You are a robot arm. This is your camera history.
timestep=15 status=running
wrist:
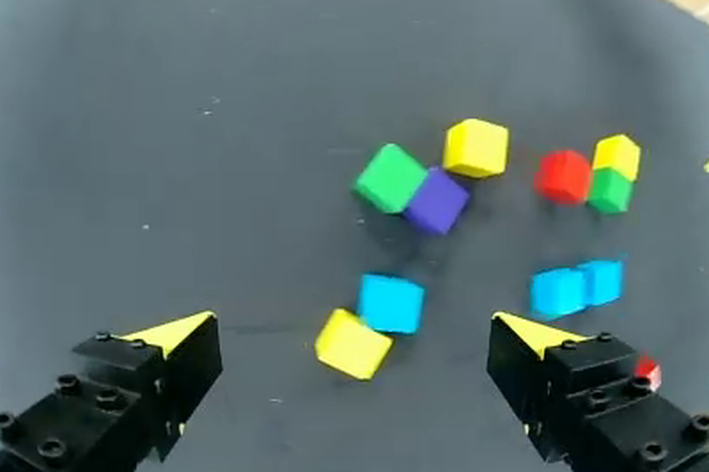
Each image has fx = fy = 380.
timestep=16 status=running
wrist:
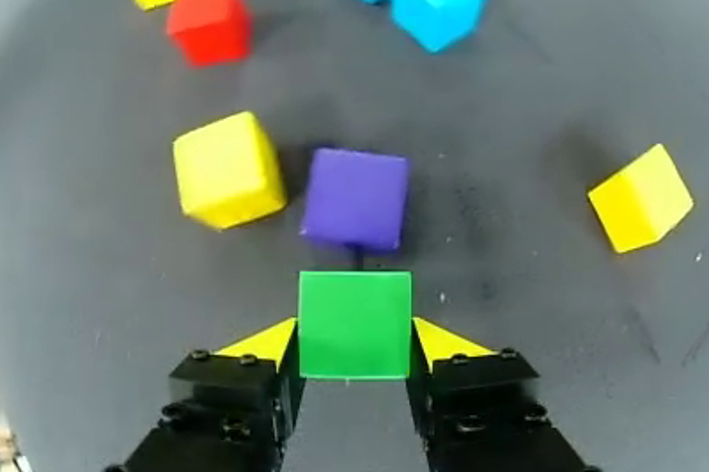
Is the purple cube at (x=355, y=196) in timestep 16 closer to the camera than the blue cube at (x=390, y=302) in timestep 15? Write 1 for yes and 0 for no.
1

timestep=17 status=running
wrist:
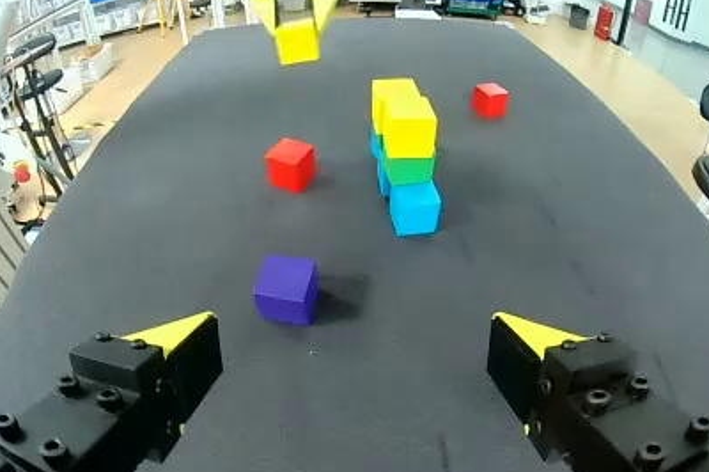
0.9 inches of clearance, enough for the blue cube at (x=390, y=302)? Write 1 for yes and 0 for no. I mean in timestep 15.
0

